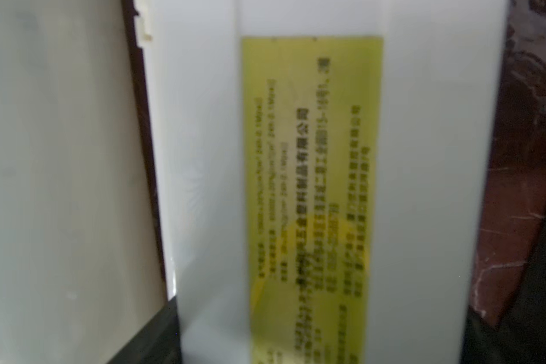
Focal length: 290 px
What three-part shift, in the hand's frame, reaches the yellow-green label @ x=310, y=80?
[A] 0.001 m to the left / 0.071 m up / 0.005 m back
[B] 0.001 m to the left / 0.071 m down / 0.005 m back
Answer:
[A] 0.001 m to the left / 0.071 m up / 0.005 m back
